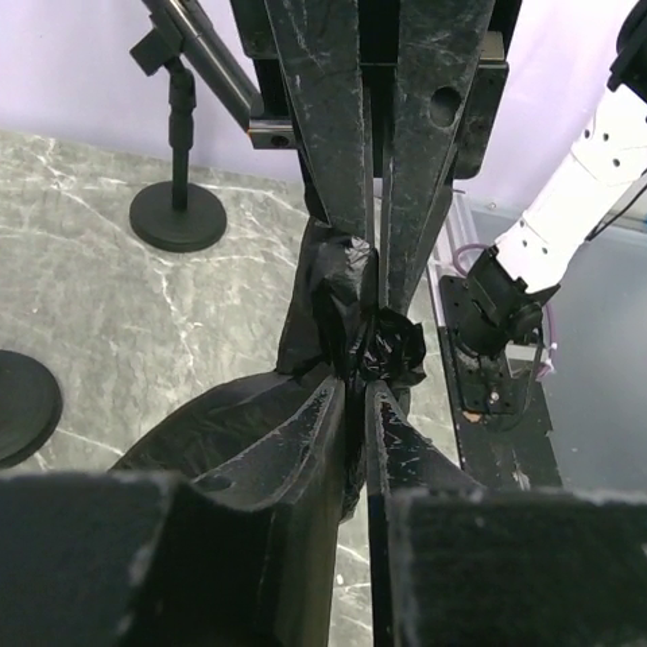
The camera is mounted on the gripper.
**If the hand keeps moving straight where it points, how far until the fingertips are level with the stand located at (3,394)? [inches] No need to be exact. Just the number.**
6

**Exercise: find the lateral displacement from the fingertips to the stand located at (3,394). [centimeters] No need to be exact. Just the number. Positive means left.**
+31

